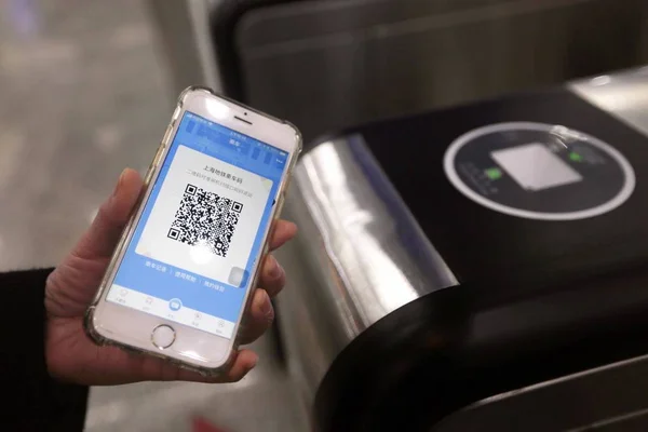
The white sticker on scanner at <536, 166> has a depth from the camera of 665mm.
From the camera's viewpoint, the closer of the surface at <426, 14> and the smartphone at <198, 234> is the smartphone at <198, 234>.
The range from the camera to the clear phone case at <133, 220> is 559mm.
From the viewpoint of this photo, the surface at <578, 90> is 735mm away.
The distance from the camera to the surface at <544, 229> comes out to 612mm.
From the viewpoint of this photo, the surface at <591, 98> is 725mm away.
